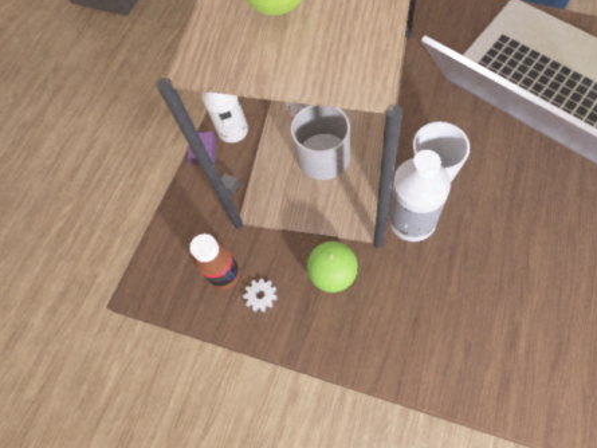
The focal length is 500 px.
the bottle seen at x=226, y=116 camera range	28.7 inches
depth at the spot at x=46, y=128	77.5 inches
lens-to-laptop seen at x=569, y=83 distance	29.9 inches
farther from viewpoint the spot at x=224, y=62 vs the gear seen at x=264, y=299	The gear seen at x=264, y=299
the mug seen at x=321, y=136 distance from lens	30.3 inches
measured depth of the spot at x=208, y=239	24.0 inches
